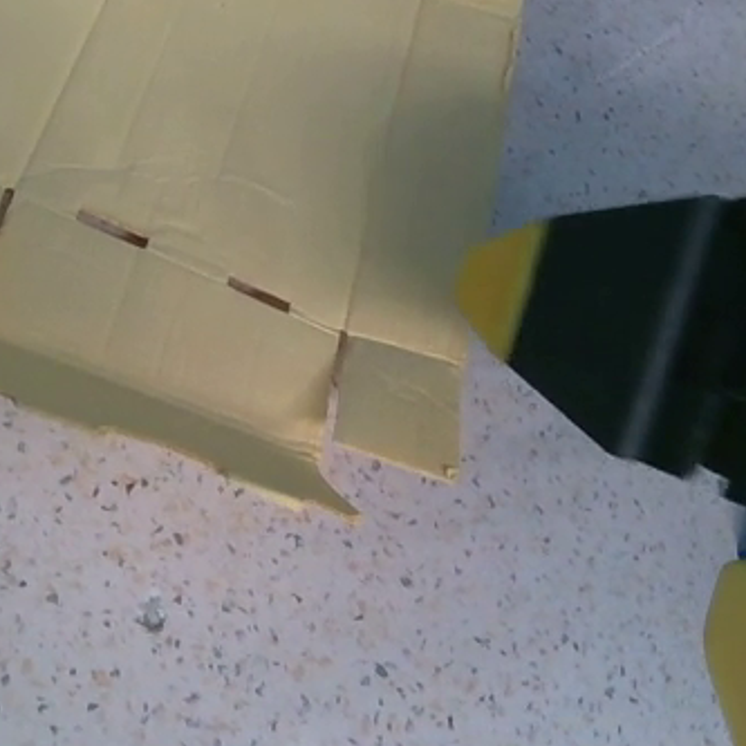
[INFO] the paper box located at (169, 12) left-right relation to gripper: left
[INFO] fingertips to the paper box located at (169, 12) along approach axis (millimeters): 216
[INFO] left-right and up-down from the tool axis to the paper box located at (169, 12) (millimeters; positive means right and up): [-49, 23]
